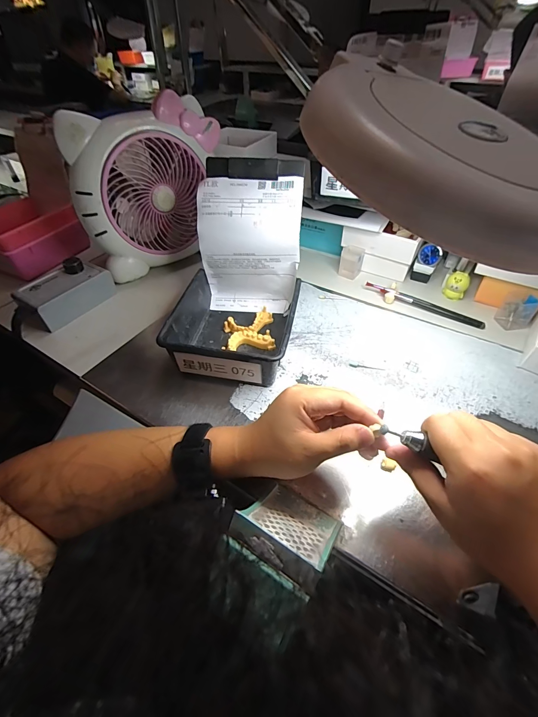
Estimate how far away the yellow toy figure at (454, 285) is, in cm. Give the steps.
Endpoints: (456, 270), (456, 300)
Physical size: about 5.1 cm
Size in pixels = 300 - 270 = 30 px
Focal length: about 320 px
Distance from the camera = focal length * physical size / size in pixels = 320 * 5.1 / 30 = 54.4 cm
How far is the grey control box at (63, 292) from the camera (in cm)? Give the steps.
Endpoints: (12, 329), (108, 271)
Physical size: about 19.3 cm
Size in pixels = sqrt((108 - 12)^2 + (329 - 271)^2) = 112 px
Distance from the camera = focal length * physical size / size in pixels = 320 * 19.3 / 112 = 55.1 cm
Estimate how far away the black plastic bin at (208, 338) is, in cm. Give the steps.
Endpoints: (165, 319), (289, 340)
Physical size: about 18.1 cm
Size in pixels = sqrt((289 - 165)^2 + (340 - 319)^2) = 126 px
Distance from the camera = focal length * physical size / size in pixels = 320 * 18.1 / 126 = 46.0 cm
